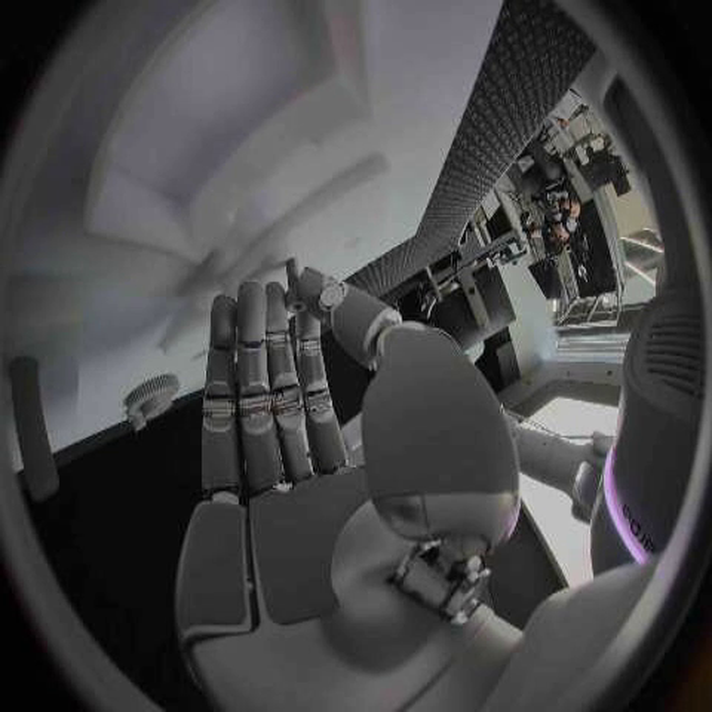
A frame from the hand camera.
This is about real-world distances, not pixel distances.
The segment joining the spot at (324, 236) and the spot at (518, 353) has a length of 398 cm.
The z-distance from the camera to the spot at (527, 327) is 256 cm.
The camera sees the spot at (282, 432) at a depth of 9 cm.
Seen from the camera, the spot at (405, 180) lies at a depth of 11 cm.
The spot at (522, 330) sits 262 cm from the camera.
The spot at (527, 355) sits 268 cm from the camera.
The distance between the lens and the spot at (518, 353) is 278 cm.
